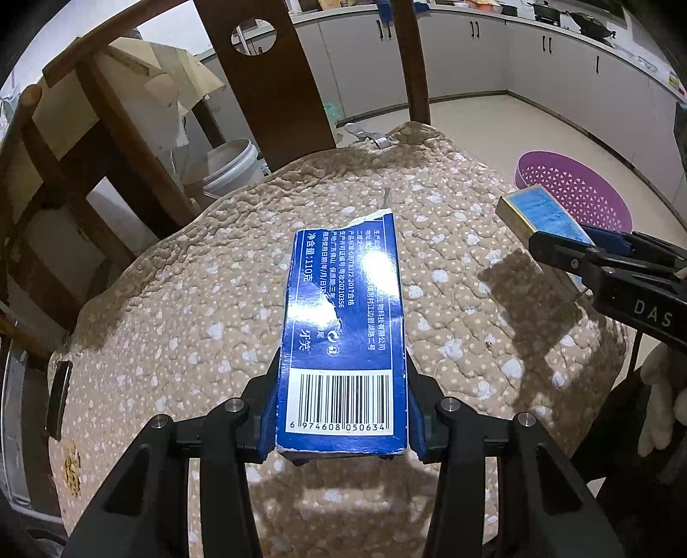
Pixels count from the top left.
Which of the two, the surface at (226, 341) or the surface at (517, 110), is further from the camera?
The surface at (517, 110).
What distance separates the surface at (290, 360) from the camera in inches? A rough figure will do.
About 4 in.
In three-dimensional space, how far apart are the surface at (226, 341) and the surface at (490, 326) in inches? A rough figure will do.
About 9 in.
